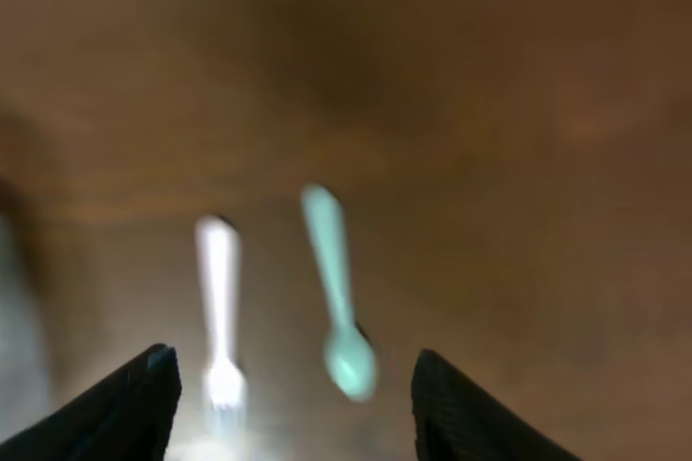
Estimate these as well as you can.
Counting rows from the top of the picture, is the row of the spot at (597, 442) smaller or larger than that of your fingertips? Larger.
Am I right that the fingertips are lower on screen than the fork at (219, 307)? Yes.
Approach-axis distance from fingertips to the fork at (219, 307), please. 19.0 centimeters.
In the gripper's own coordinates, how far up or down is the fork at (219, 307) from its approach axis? 11.4 centimeters down.
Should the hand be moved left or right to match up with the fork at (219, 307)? Left.
